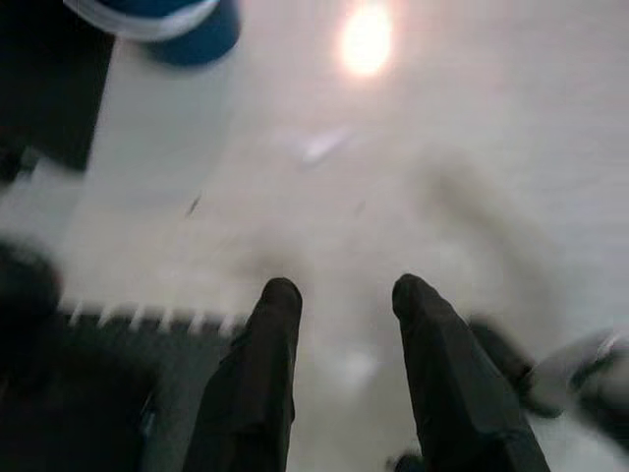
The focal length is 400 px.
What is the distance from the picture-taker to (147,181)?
79.7 cm

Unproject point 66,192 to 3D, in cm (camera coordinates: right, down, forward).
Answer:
(-51.0, -8.7, 80.8)

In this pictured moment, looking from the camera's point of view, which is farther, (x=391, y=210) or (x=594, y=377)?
(x=391, y=210)

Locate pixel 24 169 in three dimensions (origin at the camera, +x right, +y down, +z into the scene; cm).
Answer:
(-59.1, -13.2, 80.0)

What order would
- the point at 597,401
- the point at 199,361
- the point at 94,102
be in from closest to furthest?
the point at 597,401
the point at 199,361
the point at 94,102

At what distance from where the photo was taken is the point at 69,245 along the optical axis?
0.780 metres

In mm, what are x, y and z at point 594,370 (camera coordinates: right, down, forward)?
(246, 120, 355)

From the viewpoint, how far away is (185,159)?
80.1 centimetres

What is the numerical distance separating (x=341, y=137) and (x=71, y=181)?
0.555 metres

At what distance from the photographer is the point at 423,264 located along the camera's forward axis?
66.8cm

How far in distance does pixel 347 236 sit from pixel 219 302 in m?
0.249

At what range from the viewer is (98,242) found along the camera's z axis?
77.4cm

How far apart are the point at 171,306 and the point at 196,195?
21.6 cm

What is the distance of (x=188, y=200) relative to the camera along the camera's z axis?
0.775 meters

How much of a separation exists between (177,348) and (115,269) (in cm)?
20.3

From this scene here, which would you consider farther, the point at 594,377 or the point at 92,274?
the point at 92,274

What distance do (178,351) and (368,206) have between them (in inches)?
16.08

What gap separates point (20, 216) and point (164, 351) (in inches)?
16.94

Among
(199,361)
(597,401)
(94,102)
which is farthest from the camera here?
(94,102)

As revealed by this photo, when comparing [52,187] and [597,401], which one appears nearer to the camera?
[597,401]

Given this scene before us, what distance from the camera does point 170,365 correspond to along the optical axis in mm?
674

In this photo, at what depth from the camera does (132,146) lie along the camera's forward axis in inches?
32.24

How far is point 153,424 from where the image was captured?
65.3 cm
